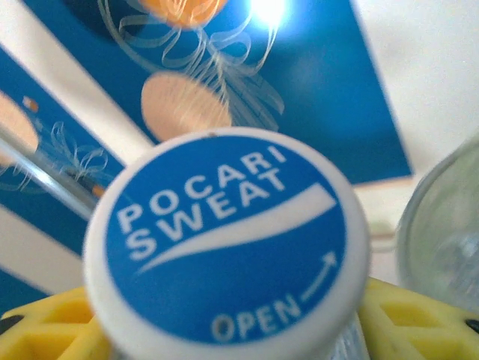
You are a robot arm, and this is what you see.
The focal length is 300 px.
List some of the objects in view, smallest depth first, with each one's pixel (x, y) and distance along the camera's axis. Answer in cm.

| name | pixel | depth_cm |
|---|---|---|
| clear drinking glass | [438, 234] | 23.7 |
| metal rod | [62, 187] | 79.4 |

